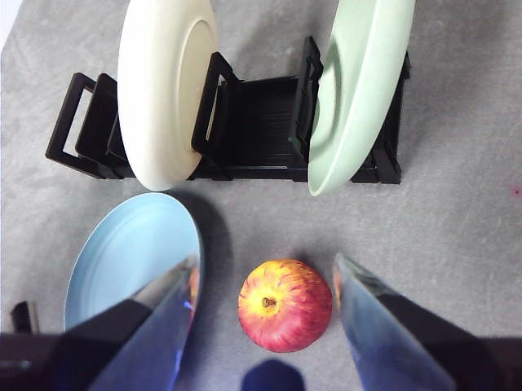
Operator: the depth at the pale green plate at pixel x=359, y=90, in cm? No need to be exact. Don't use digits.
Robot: nineteen centimetres
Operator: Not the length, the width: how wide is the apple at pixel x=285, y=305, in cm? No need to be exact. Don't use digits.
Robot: seven centimetres
